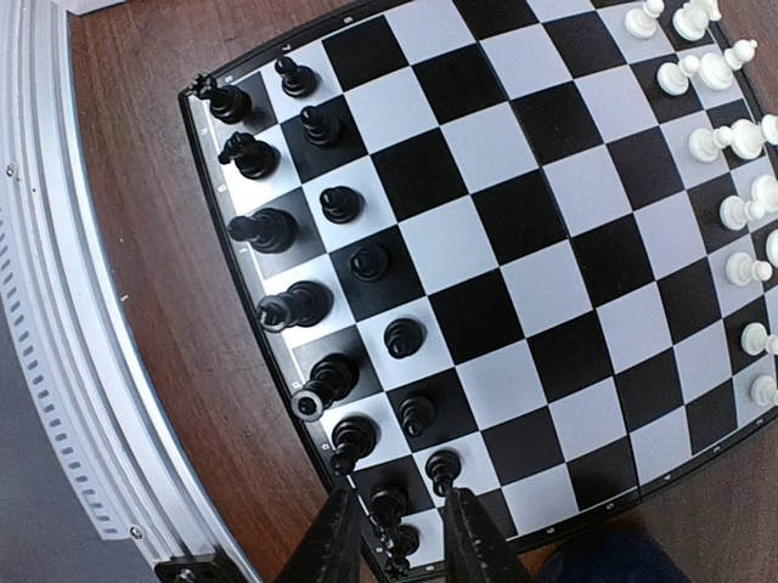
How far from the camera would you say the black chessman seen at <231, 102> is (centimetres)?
16.1 centimetres.
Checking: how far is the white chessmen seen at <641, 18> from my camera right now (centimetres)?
13.8 centimetres.
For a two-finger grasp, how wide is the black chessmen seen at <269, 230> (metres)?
0.018 metres.
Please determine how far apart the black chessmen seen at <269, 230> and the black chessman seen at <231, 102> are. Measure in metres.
0.064 metres.
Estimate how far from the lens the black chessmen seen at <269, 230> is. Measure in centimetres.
15.8 centimetres.
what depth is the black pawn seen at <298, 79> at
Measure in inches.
6.2 inches.
